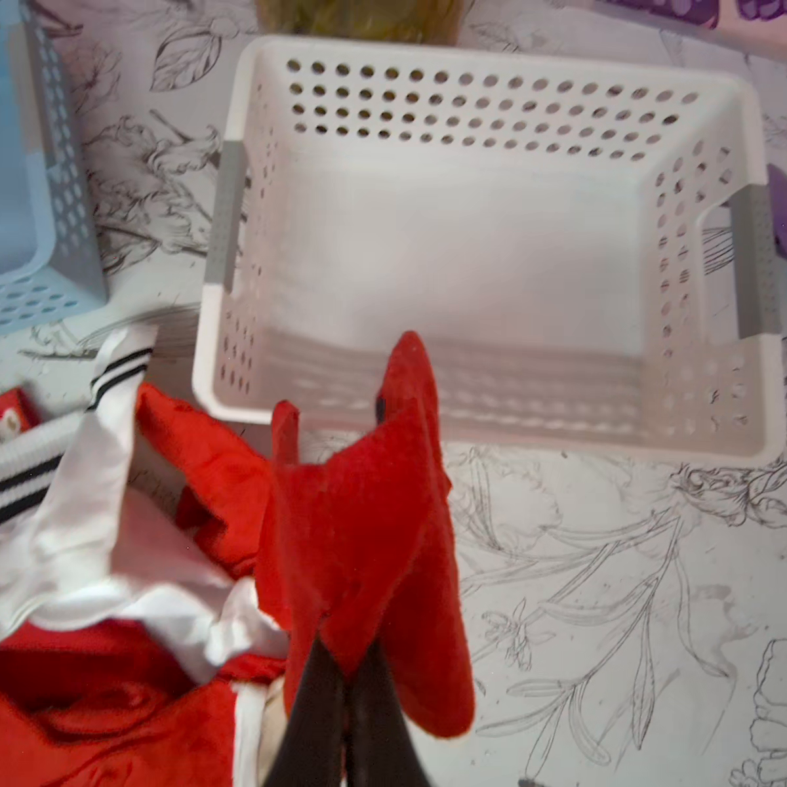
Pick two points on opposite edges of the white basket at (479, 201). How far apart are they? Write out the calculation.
Real size ≈ 29.6 cm
Opposite edges: (214, 223), (771, 273)
Size in pixels = √((771 - 214)² + (273 - 223)²) = 559 px
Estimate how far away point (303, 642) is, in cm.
8.1
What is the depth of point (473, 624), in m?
0.28
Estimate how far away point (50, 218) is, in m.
0.24
